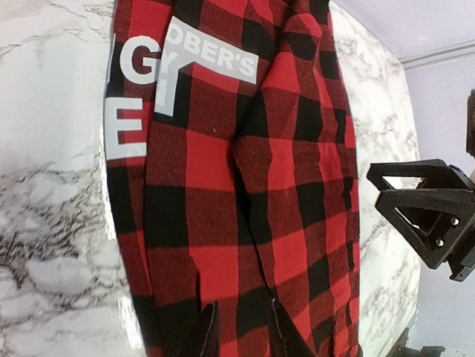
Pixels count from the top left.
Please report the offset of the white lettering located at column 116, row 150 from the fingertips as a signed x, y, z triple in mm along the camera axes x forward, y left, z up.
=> 37, 73, 72
